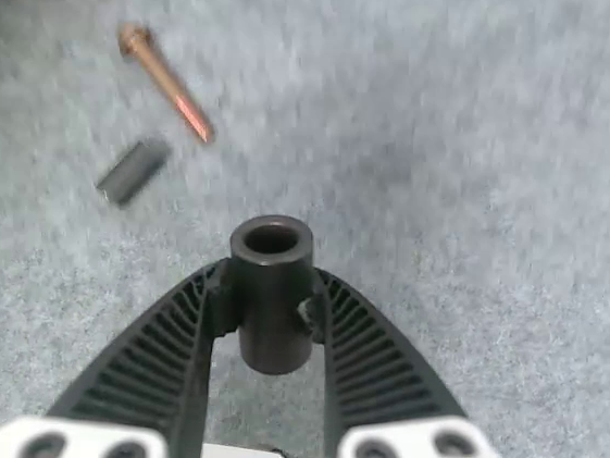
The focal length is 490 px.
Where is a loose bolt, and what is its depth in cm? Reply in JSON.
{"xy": [164, 83], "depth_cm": 27.0}
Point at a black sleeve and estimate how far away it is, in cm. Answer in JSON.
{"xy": [270, 300], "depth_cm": 11.9}
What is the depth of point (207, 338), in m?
0.107
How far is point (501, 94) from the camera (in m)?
0.300
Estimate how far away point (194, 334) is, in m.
0.104
